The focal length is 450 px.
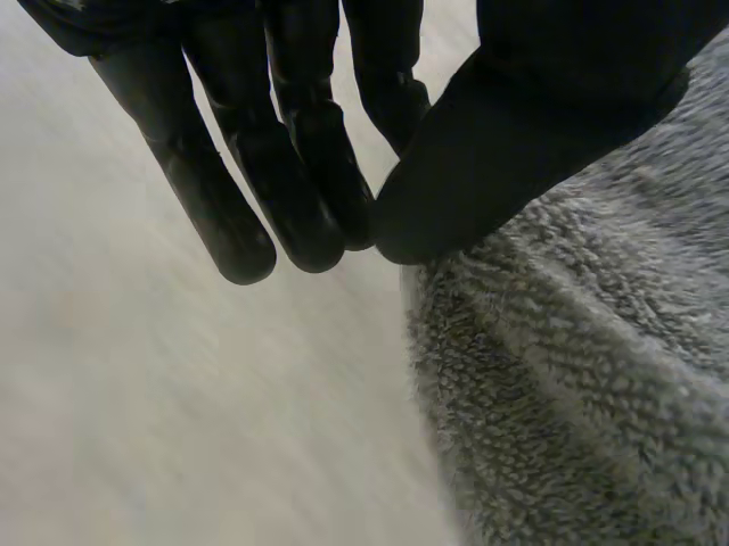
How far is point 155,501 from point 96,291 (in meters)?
0.211

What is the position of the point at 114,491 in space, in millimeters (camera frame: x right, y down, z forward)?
(-234, 201, 413)

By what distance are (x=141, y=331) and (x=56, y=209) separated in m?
0.149

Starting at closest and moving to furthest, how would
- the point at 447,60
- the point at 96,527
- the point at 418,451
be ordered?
the point at 96,527 → the point at 418,451 → the point at 447,60

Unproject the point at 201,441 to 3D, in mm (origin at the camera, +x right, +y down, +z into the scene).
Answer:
(-165, 165, 445)

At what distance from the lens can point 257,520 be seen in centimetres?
44.7

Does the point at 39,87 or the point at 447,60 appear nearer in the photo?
the point at 39,87

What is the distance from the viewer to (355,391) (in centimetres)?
50.4

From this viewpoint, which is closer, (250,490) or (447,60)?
(250,490)

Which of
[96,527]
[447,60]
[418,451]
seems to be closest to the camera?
[96,527]

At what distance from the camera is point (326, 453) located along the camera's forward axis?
1.577 ft

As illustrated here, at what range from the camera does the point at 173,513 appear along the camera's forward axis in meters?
0.425

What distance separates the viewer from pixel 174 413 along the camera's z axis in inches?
17.42

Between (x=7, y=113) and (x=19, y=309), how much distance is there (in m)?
0.204

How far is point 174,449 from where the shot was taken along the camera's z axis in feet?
1.431

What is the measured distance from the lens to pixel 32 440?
15.82 inches

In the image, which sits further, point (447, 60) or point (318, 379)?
point (447, 60)

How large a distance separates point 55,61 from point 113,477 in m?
0.432

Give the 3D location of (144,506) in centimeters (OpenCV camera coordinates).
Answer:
(-20.9, 21.8, 41.9)

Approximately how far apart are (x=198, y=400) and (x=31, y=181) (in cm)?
27.7

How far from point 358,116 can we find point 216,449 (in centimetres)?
42.6

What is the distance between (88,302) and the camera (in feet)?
1.436

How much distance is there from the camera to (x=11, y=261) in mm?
425
